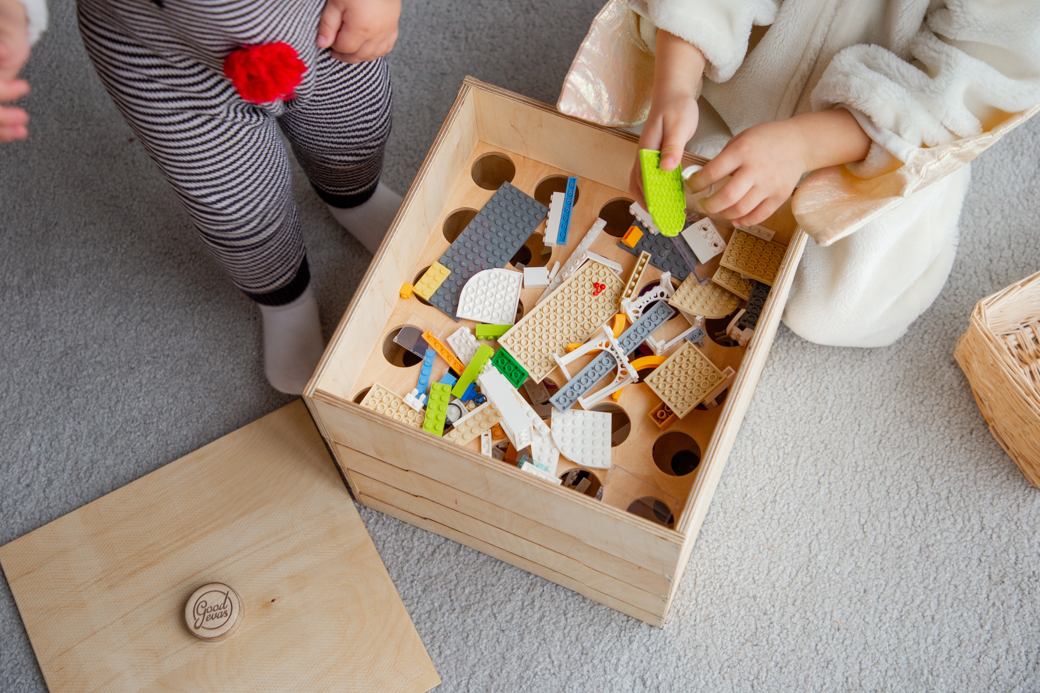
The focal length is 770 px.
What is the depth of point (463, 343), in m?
0.773
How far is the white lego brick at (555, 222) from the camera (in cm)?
82.6
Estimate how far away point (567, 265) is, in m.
0.803
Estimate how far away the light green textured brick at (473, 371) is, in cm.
75.7
